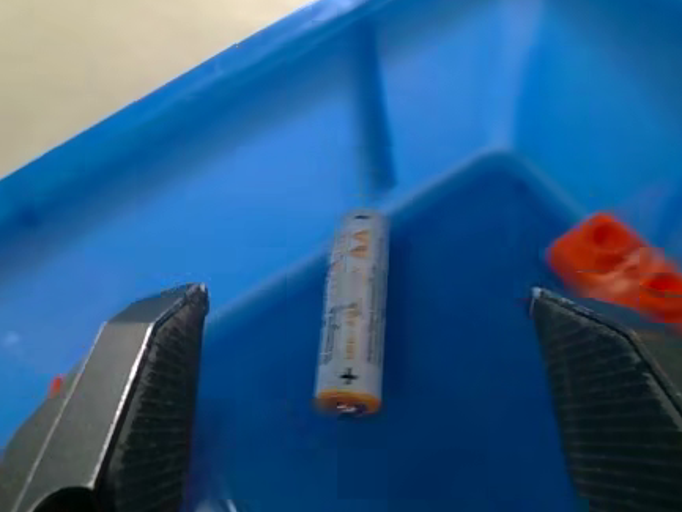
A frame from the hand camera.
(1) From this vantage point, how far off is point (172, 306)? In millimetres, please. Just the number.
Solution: 87
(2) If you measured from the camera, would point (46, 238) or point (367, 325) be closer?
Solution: point (46, 238)
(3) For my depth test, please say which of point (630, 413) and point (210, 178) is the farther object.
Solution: point (210, 178)
